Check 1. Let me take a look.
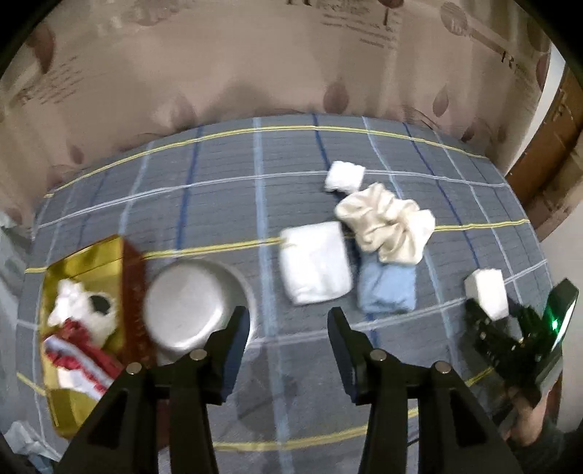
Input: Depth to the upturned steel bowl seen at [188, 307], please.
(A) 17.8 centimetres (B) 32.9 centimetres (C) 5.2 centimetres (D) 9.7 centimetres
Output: A
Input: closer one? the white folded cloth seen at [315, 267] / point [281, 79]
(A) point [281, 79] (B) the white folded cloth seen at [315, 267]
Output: B
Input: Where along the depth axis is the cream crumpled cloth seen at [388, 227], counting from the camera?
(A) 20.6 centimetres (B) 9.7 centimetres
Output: A
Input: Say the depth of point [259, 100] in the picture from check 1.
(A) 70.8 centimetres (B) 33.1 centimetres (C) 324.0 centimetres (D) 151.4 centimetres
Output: B
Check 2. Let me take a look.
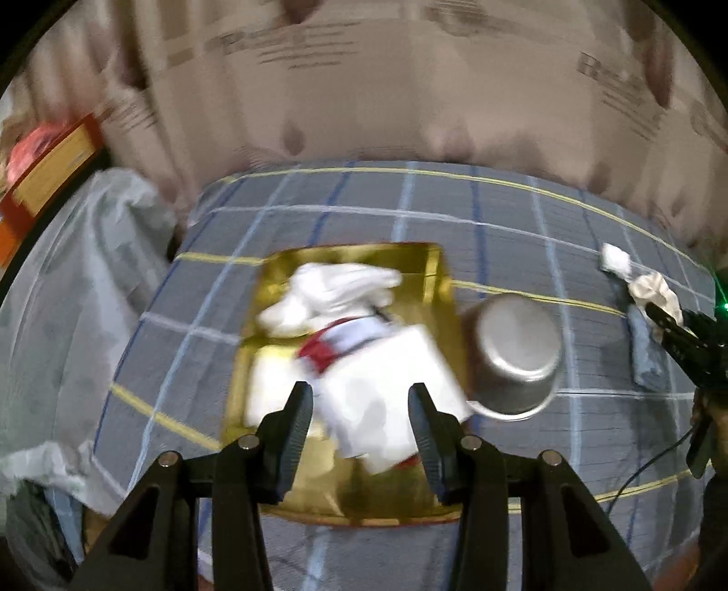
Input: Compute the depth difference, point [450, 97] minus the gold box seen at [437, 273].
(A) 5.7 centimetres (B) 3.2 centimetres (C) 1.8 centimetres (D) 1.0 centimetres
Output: A
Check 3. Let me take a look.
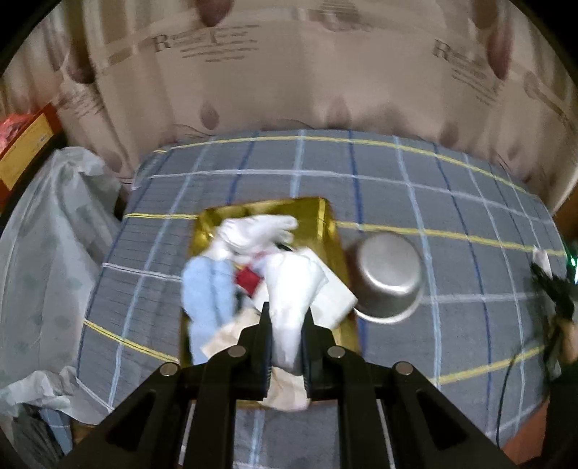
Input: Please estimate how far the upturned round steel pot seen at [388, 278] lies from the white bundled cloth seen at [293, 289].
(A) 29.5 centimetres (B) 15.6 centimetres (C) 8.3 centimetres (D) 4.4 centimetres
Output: B
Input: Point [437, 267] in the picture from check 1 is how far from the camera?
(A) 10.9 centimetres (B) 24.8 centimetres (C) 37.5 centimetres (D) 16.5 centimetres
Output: B
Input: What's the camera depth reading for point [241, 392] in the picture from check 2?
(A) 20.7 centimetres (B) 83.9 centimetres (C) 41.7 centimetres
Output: A
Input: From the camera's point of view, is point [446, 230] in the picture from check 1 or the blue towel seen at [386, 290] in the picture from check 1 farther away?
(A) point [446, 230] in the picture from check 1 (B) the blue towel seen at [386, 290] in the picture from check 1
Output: A
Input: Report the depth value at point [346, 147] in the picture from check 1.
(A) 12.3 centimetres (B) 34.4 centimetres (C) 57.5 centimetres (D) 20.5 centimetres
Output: B
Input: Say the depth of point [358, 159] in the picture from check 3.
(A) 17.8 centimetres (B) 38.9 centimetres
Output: B
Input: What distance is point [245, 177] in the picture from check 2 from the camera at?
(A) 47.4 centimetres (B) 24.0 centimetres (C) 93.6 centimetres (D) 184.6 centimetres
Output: A
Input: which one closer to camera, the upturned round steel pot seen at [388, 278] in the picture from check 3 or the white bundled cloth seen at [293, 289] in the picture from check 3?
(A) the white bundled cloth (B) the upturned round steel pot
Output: A
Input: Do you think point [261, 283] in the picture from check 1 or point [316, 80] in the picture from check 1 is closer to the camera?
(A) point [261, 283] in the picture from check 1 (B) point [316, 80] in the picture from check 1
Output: A
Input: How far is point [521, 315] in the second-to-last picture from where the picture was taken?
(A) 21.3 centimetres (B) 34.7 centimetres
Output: A
